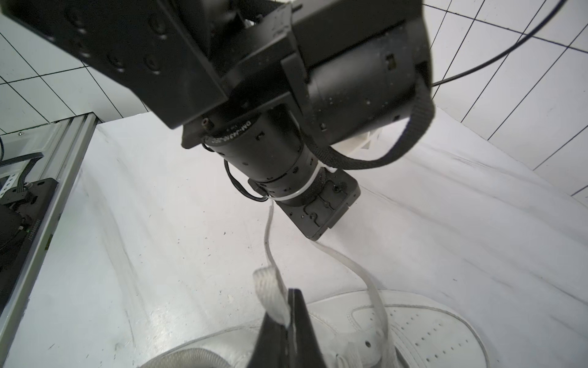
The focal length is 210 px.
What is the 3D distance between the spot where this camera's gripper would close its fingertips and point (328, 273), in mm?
163

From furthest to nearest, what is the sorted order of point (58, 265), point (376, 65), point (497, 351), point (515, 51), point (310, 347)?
1. point (515, 51)
2. point (58, 265)
3. point (497, 351)
4. point (376, 65)
5. point (310, 347)

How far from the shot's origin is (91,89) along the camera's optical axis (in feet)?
1.49

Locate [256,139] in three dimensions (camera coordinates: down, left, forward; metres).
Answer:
(-0.023, 0.016, 0.111)

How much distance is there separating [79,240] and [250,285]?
0.25 metres

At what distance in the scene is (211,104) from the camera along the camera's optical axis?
87mm

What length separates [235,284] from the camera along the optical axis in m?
0.24

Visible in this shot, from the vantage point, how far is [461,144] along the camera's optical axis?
1.185 feet

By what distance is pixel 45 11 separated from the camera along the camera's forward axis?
0.06 meters

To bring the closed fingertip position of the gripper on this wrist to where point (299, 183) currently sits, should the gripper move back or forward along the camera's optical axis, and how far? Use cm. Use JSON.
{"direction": "forward", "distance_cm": 5.9}

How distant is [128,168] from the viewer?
36.9 centimetres

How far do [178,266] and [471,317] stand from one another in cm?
32.9

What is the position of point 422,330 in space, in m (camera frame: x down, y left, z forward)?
(0.106, -0.108, 0.160)

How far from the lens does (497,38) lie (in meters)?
0.33

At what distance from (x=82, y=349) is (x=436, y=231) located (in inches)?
16.56

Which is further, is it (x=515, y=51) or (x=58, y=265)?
(x=515, y=51)

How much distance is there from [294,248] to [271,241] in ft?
0.10

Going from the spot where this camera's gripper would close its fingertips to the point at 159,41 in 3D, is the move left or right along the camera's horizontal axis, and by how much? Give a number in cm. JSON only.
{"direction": "left", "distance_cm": 4.4}

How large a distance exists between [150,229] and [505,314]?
428mm

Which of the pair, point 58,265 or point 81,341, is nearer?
point 81,341

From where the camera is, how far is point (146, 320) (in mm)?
223

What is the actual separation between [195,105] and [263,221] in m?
0.22

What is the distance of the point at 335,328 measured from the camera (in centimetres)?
15.8

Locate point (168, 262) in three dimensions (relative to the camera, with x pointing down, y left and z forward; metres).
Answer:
(0.092, 0.148, 0.260)

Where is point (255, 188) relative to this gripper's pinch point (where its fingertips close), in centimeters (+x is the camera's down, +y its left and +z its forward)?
(-4.8, 2.5, 7.1)

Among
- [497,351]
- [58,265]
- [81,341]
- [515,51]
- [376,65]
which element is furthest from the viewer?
[515,51]

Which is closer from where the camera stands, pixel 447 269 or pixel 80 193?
pixel 447 269
